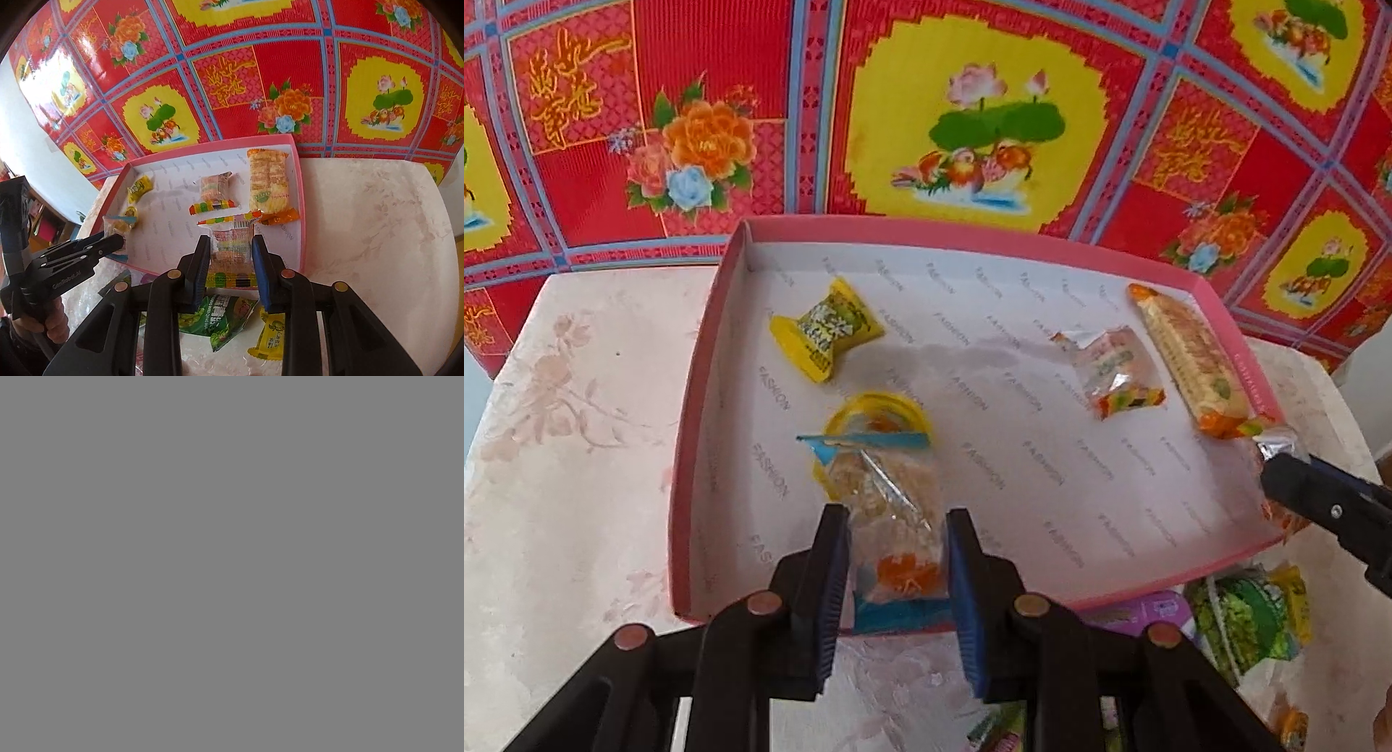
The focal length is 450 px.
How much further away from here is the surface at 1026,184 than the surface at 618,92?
About 0.076 m.
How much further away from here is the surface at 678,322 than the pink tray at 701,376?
About 0.044 m.
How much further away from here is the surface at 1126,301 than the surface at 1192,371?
About 0.046 m.
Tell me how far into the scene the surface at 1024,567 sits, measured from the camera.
About 0.147 m.
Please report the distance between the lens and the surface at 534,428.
About 0.130 m.
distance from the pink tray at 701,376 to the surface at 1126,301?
About 0.237 m.
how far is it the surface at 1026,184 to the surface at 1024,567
About 0.172 m.
